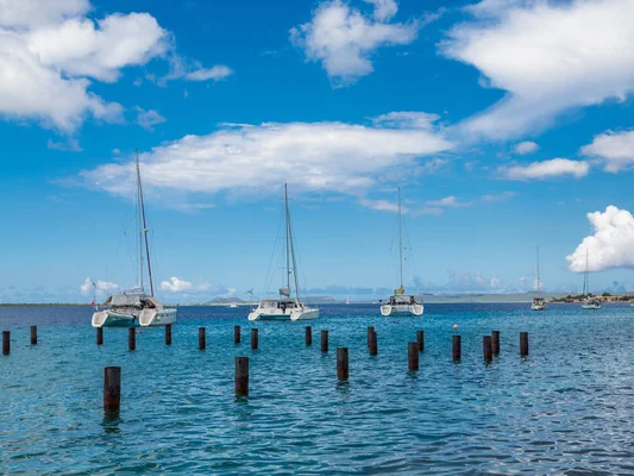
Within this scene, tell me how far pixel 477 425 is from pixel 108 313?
59.3 metres

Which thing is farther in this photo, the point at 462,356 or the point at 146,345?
the point at 146,345

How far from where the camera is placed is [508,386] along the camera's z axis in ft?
89.2

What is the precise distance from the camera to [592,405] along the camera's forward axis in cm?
2265

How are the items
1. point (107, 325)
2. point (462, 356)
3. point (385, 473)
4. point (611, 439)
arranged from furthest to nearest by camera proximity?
point (107, 325)
point (462, 356)
point (611, 439)
point (385, 473)

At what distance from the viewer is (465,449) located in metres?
16.5

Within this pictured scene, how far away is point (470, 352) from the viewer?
4316 centimetres

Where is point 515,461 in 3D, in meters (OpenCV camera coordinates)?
(4.91, 5.51, 15.30)

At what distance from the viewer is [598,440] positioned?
17.3 meters

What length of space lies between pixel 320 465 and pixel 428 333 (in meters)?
55.5

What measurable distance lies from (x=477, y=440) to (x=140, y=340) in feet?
158

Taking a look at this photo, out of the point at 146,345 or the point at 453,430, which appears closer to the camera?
the point at 453,430

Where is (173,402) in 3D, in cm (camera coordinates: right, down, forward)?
(-564, 646, 2434)

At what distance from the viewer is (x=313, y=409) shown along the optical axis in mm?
22483

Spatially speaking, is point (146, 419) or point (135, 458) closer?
point (135, 458)

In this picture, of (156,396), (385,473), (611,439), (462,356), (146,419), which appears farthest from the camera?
(462,356)

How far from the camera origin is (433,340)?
56.7 metres

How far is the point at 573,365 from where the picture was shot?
3483cm

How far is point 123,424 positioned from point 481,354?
27.8m

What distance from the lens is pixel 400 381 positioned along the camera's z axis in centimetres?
2924

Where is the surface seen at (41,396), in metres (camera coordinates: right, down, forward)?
(-11.51, 6.63, 25.93)

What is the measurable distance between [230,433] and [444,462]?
6.81 metres

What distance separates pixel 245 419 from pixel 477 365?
58.9 feet
